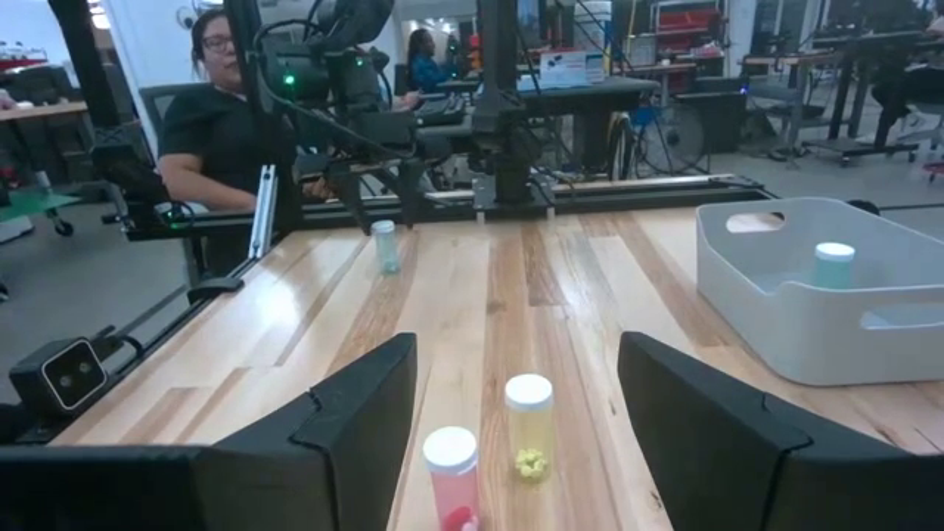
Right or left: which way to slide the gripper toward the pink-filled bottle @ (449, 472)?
Left

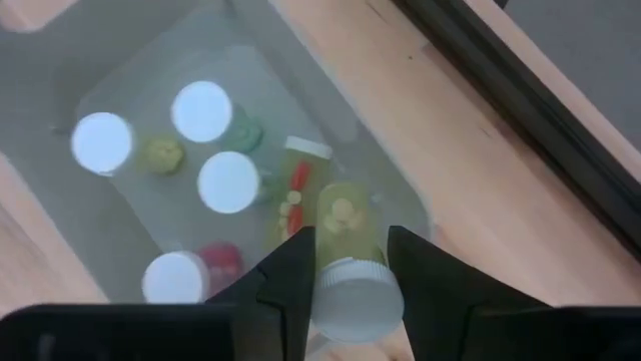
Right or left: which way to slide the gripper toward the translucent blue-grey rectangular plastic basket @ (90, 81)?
Left

